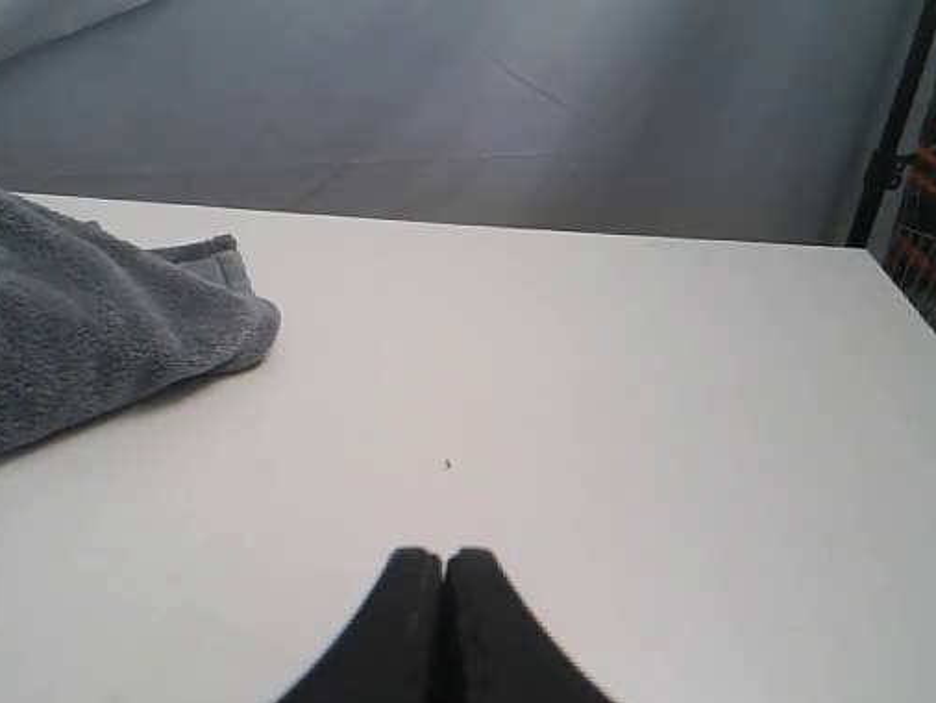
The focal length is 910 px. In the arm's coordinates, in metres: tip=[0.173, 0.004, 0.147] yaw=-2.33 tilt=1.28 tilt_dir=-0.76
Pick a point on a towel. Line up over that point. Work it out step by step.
Towel: at (17, 306)
Spot straight below the gripper: below the image
Error right in the image ≈ -0.174 m
Error up in the image ≈ 0.268 m
Image right, in the arm's axes = (cos(yaw), sin(yaw)) = (cos(-2.33), sin(-2.33)) = (-0.688, -0.725)
Image up, in the arm's axes = (-sin(yaw), cos(yaw)) = (0.725, -0.688)
Move = error right · image right + error up · image up = -0.174 · (-0.688, -0.725) + 0.268 · (0.725, -0.688) = (0.314, -0.058) m
Target = tip + move = (0.173, 0.004) + (0.314, -0.058) = (0.487, -0.054) m
Distance to move = √(0.314² + (-0.058)²) = 0.319 m
Already lined up (within 0.02 m)? 0.319 ≥ 0.02, so no
